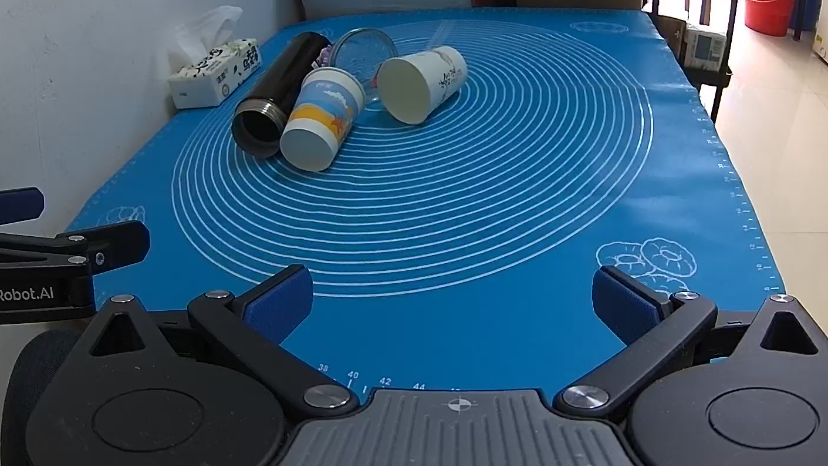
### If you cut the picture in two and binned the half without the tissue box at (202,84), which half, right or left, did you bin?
right

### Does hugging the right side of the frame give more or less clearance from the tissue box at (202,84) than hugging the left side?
more

